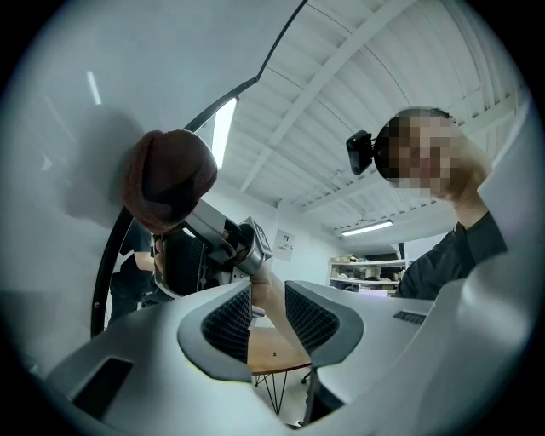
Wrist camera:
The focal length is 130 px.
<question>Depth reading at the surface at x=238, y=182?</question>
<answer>2.65 meters</answer>
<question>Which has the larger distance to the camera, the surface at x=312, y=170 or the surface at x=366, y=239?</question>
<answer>The surface at x=366, y=239</answer>
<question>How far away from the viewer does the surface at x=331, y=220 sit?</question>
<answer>3.24 meters</answer>
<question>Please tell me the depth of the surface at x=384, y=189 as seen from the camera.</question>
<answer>1.72 meters</answer>
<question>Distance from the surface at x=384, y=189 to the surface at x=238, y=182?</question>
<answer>2.77 meters</answer>
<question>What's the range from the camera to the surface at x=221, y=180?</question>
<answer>2.51 meters</answer>
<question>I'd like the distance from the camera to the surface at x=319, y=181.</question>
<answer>2.08 meters</answer>
